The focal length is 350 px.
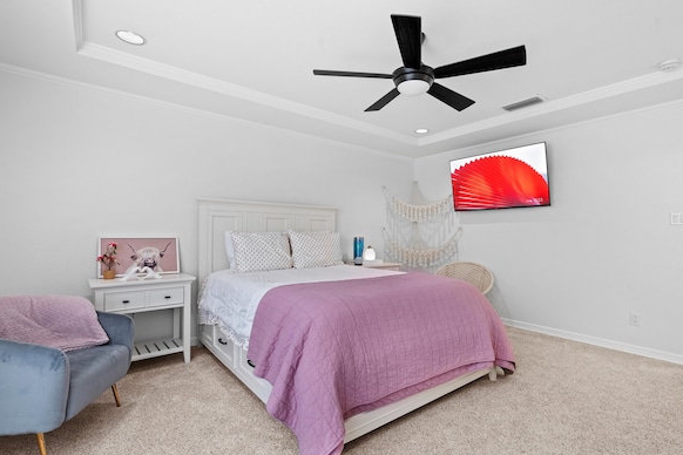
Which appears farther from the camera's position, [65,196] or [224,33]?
[65,196]

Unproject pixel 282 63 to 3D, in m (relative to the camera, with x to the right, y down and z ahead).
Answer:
(-0.45, -1.26, 2.74)

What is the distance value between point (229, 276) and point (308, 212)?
147 centimetres

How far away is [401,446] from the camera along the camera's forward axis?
188 centimetres

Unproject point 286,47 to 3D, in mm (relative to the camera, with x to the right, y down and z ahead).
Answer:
(-382, -1270, 2507)

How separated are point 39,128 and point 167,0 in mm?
1676

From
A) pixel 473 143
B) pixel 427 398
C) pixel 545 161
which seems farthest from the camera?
pixel 473 143

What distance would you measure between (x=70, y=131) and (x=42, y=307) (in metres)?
1.53

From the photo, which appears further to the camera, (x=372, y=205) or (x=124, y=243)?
(x=372, y=205)

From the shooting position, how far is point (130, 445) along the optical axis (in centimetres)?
190

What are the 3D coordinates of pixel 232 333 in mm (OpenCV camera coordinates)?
(-798, 786, 2623)

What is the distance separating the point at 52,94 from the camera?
289cm

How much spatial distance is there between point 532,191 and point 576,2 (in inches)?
92.1

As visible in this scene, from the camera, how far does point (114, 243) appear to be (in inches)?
121

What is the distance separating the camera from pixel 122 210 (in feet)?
10.4

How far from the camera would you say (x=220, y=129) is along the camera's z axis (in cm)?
369

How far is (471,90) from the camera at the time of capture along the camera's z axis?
319 centimetres

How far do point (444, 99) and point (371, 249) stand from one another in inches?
97.4

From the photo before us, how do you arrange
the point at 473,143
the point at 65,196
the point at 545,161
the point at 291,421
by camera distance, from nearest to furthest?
1. the point at 291,421
2. the point at 65,196
3. the point at 545,161
4. the point at 473,143

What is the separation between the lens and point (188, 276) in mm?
3119

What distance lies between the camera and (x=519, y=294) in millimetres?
4226

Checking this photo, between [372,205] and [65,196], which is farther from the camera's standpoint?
[372,205]

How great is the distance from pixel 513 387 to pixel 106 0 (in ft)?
11.8
